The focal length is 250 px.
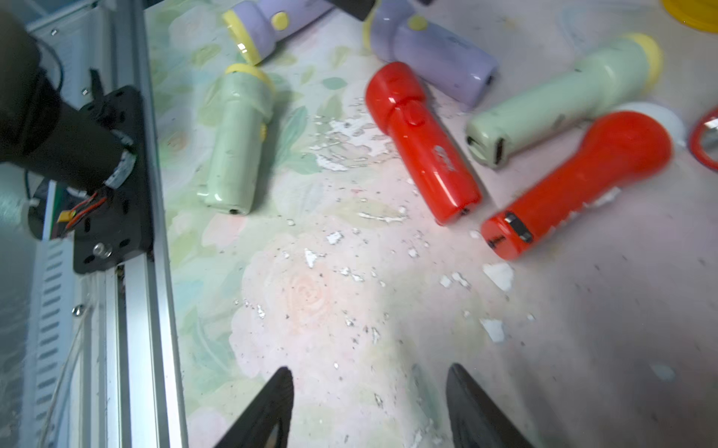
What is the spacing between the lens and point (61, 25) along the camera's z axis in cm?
36.2

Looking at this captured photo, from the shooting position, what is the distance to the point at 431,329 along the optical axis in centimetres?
17.6

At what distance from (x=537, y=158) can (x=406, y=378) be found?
0.187 m

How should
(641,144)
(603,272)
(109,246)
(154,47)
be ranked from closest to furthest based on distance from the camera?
(641,144)
(603,272)
(109,246)
(154,47)

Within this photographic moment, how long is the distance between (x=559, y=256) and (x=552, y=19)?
221 millimetres

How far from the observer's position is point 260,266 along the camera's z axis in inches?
8.25

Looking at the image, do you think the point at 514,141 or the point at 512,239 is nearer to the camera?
the point at 512,239

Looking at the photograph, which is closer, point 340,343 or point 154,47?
point 340,343

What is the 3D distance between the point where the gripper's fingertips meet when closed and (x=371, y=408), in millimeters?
93

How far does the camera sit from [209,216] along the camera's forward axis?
23.3 centimetres

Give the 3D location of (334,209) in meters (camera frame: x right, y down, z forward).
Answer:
(-0.023, -0.018, 0.214)

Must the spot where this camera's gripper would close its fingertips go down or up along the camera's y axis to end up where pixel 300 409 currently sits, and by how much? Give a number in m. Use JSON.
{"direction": "down", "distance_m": 0.063}

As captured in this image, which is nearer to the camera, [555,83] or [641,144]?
[641,144]

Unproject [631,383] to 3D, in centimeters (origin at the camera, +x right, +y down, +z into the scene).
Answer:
(16.2, 8.5, 15.1)

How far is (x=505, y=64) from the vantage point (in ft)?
0.764

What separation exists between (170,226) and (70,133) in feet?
0.314

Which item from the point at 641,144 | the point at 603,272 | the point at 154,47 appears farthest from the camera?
the point at 154,47

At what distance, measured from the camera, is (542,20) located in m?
0.243

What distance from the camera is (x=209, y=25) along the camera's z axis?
1.037 feet

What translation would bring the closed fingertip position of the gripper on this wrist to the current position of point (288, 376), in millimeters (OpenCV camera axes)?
(-26, -3, -6)

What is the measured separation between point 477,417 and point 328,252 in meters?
0.151

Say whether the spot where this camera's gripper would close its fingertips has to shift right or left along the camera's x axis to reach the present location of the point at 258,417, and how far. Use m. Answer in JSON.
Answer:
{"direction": "left", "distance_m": 0.029}

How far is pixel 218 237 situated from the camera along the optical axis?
0.225 metres

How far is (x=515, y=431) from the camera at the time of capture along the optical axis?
64mm

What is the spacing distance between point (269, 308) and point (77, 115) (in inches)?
8.75

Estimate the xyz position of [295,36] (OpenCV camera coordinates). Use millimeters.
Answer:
(-76, -207, 286)

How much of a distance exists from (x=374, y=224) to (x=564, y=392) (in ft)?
0.518
